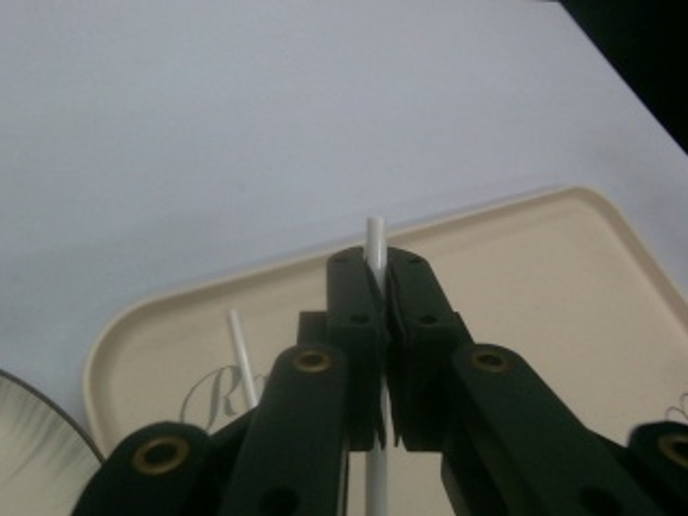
Taking the beige tray at (564, 282) as the closer one, how much farther is the surface at (422, 46)?
0.076 metres.
If I drew a straight line from the surface at (185, 241) to the beige tray at (564, 282), how long would it be?
0.244 metres.
If I'm looking through this camera, how far away is the surface at (375, 173)?
0.297 metres.
Give an estimate of the distance between the surface at (422, 46) and the surface at (102, 353).
0.345 metres.
dist the surface at (375, 173) to the surface at (431, 261)?
0.067 metres.
Estimate the distance between the camera and the surface at (646, 385).
0.300 metres.
